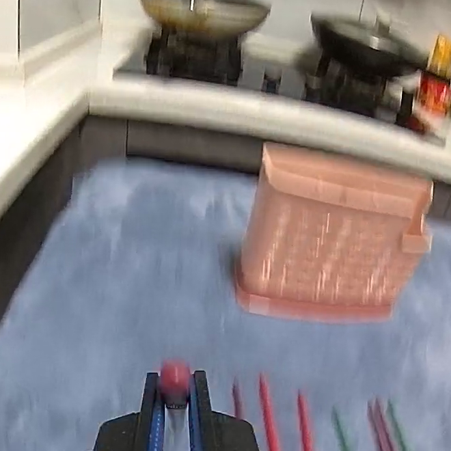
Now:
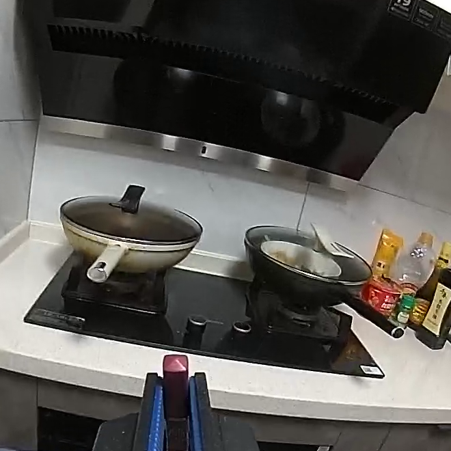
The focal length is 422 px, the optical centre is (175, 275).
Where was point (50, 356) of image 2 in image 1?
[141, 96]
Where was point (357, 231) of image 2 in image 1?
[414, 30]
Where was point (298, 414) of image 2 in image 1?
[371, 155]
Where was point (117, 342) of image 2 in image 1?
[203, 84]
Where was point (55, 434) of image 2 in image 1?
hidden
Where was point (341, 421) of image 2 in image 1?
[410, 168]
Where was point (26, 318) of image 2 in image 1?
[114, 74]
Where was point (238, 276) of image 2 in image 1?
[304, 64]
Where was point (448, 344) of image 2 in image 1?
out of view
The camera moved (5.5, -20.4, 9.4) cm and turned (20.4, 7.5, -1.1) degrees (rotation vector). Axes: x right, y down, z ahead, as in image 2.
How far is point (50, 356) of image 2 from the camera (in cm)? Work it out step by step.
Match in image 1: (141, 96)
Lens distortion: too large to triangulate
Depth by eye ≈ 68.8 cm
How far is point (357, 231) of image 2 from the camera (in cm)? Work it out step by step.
Match in image 1: (414, 30)
Lens distortion: too large to triangulate
Depth by eye ≈ 121.7 cm
